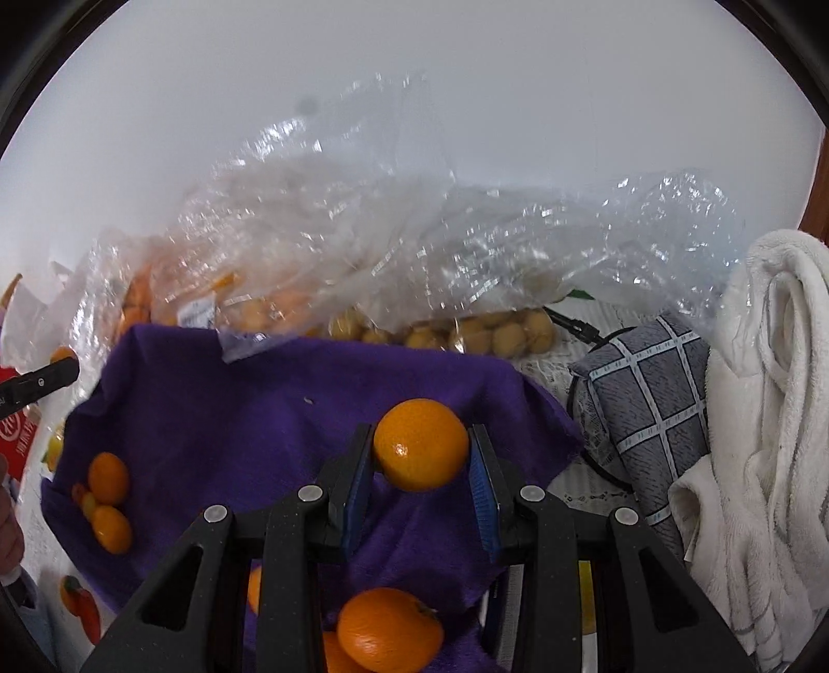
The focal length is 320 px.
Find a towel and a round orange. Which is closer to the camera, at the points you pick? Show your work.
Towel: pixel (202, 430), depth ≈ 17.5 cm
Round orange: pixel (421, 442), depth ≈ 10.0 cm
Depths: 10.0 < 17.5
Closer: round orange
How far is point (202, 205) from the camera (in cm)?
21.1
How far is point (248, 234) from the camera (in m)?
0.21
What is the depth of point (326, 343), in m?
0.18
